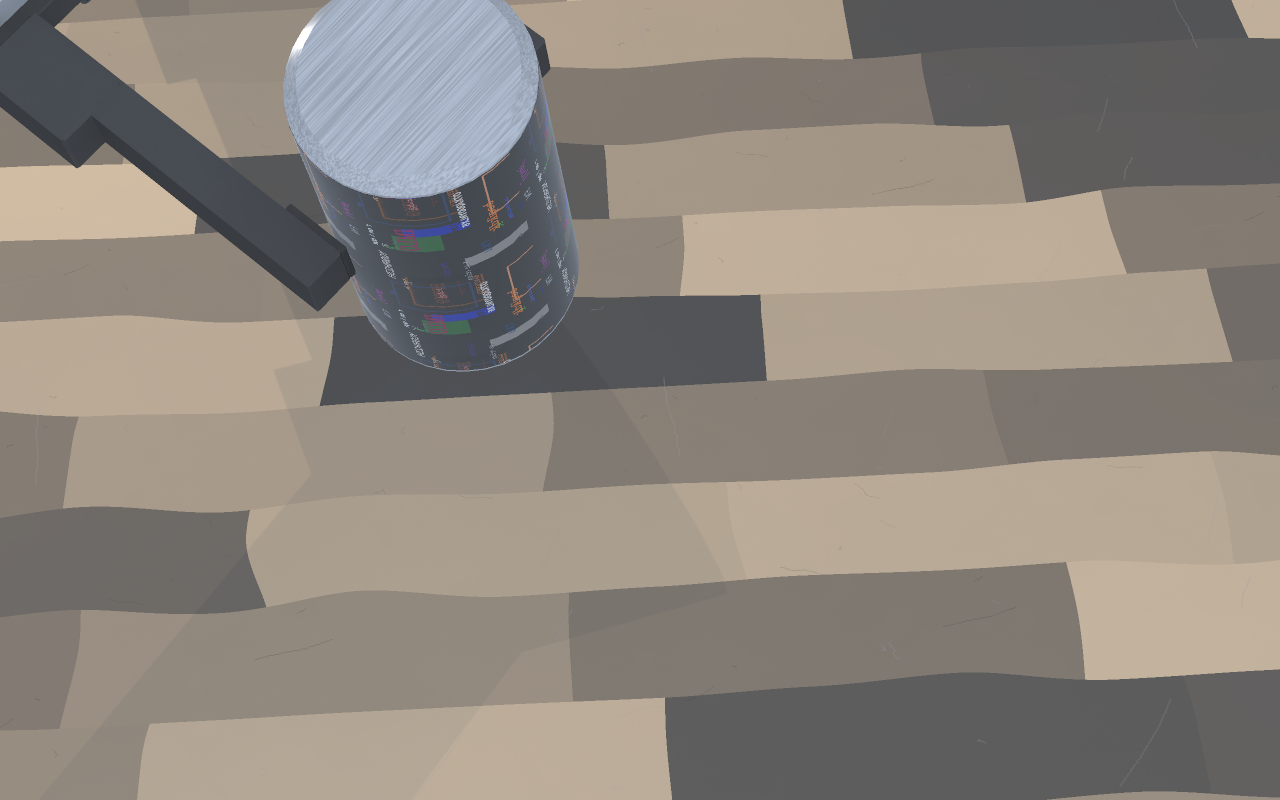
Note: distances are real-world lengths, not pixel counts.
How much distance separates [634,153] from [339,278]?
330 mm

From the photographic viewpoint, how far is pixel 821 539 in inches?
35.25

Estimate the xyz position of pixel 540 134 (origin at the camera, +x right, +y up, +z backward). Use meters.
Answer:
(-0.026, 0.069, -0.698)

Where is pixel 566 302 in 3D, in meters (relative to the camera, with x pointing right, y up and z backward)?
(-0.021, 0.028, -0.782)

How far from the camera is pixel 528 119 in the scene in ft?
2.237

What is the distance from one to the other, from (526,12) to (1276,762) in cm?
47.1

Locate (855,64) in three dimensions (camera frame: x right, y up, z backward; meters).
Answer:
(0.087, 0.136, -1.088)

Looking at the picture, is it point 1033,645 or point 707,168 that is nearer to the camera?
point 1033,645

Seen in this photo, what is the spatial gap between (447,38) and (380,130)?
0.031 m

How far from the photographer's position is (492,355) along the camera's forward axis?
2.537 ft

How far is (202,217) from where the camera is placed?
74.9 centimetres

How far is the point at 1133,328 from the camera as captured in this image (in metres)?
0.968

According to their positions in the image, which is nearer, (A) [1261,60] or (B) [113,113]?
(B) [113,113]

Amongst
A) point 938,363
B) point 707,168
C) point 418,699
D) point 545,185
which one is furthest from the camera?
point 707,168

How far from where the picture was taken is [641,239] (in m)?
1.011

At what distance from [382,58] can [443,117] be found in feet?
0.079

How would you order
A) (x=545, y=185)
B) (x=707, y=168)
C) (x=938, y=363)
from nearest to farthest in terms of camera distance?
(x=545, y=185) → (x=938, y=363) → (x=707, y=168)

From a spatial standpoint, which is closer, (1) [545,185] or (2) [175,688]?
(1) [545,185]

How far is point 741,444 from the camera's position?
3.049 ft

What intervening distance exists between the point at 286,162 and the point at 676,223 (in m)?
0.158

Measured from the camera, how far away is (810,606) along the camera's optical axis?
87.4 centimetres

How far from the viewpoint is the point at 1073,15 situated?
1109 mm

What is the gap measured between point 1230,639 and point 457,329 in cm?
27.9
